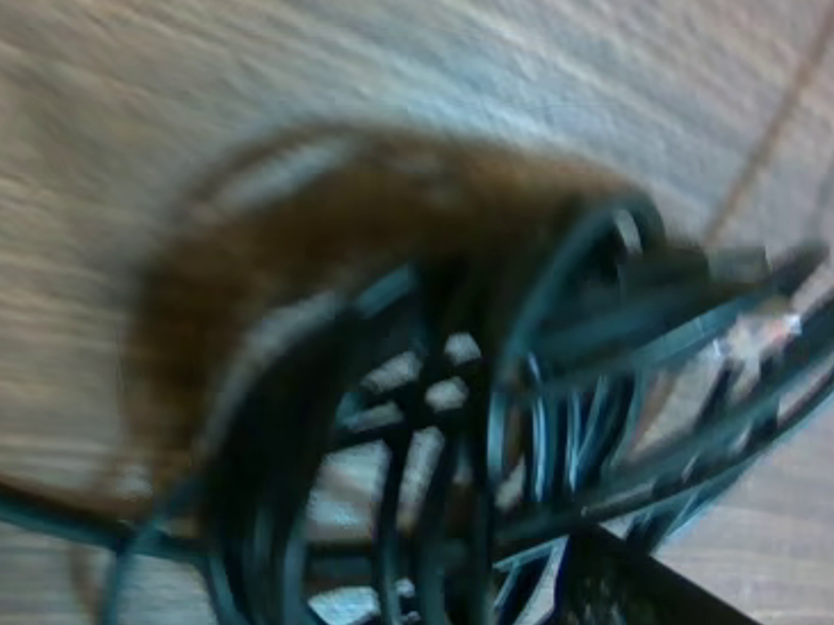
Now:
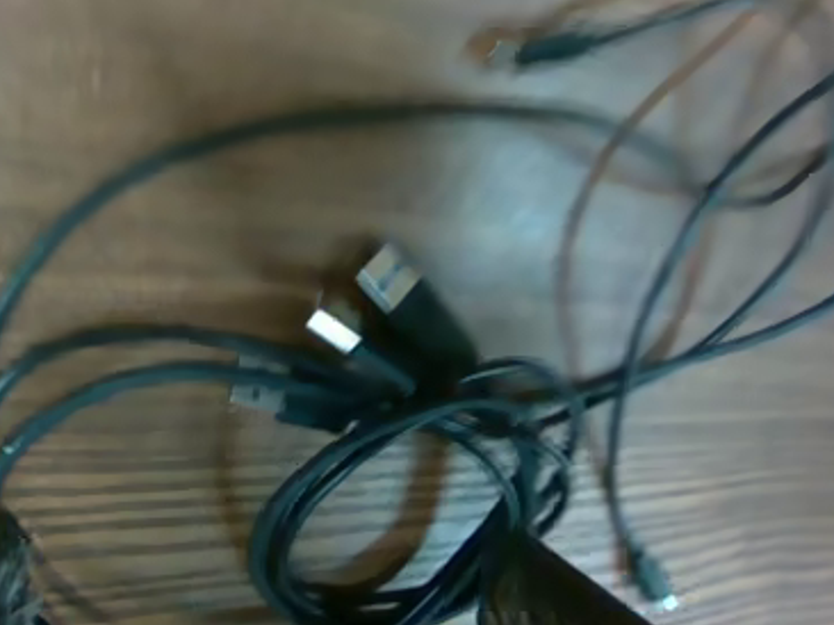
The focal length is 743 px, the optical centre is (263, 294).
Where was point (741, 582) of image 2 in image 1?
out of view
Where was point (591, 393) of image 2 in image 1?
hidden
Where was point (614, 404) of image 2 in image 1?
hidden
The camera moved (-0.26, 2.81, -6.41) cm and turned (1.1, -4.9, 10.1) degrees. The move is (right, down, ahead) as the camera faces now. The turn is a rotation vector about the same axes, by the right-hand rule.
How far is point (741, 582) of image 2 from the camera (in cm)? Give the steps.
In image 1: out of view, so can't triangulate
Depth by eye ≈ 29.6 cm
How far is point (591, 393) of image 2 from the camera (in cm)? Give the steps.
In image 1: hidden, so can't triangulate
Depth by eye ≈ 23.0 cm
